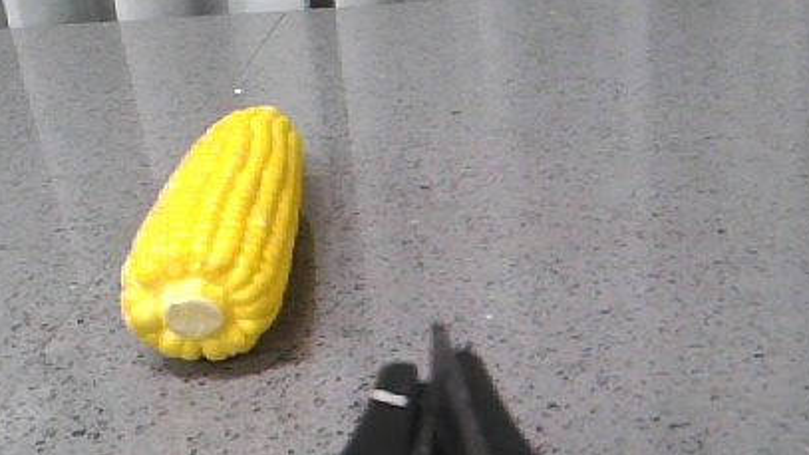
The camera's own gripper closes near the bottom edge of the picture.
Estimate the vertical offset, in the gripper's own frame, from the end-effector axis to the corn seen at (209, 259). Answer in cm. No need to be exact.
down: 6 cm
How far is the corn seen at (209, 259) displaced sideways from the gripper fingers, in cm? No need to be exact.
left: 7 cm
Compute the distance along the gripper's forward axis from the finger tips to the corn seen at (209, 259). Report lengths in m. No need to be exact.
~0.17 m
